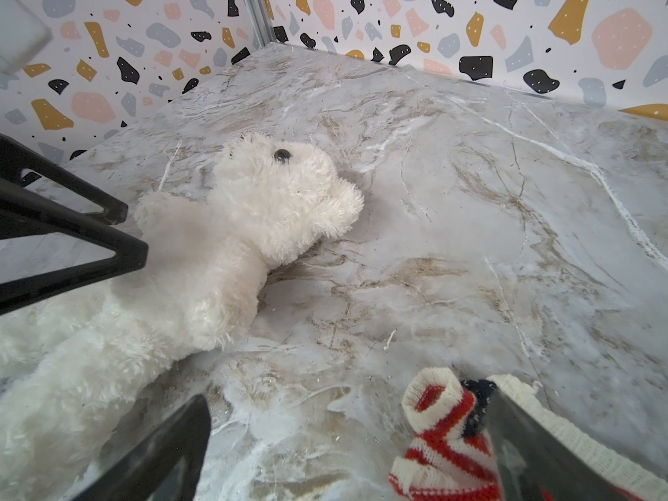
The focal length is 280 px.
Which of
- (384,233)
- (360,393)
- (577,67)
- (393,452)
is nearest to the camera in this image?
(393,452)

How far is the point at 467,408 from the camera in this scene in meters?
0.172

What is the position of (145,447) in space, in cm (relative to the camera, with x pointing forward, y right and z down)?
(7.4, -4.7, 4.6)

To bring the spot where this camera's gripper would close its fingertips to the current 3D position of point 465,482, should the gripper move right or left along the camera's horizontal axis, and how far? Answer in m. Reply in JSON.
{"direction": "right", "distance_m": 0.072}

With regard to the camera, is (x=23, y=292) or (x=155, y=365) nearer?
(x=23, y=292)

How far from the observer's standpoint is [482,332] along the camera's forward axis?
0.221 metres

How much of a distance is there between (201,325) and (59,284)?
77 mm

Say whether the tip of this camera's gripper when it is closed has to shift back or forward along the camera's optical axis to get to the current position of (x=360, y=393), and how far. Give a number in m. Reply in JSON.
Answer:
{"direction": "forward", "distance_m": 0.120}

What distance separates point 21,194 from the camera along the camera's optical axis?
12.9 cm

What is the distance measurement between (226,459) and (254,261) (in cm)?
13.6

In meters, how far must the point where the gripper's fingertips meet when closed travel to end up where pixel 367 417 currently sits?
0.129

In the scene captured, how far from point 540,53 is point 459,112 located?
5.52 inches

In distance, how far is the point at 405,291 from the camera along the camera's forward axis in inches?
10.01

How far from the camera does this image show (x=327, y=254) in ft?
0.963

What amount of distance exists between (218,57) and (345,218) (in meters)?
0.642

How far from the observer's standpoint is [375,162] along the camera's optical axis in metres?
0.363

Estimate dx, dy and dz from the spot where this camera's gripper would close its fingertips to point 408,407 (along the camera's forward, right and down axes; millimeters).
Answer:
(90, 45, 47)

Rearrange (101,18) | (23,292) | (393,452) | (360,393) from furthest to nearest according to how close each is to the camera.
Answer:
(101,18) > (360,393) > (393,452) > (23,292)

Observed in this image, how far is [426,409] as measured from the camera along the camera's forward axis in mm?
171

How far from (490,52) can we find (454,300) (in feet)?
1.331

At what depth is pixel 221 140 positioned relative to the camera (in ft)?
1.523

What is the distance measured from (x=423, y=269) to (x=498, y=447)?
0.603 feet

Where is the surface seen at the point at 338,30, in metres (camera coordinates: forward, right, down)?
(0.583, 0.011, -0.429)

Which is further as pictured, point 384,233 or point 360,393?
point 384,233

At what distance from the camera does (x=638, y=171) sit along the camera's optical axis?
0.279 metres

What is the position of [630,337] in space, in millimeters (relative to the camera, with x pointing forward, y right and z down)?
(198, 220, 61)

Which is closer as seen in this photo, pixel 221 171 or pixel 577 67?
pixel 221 171
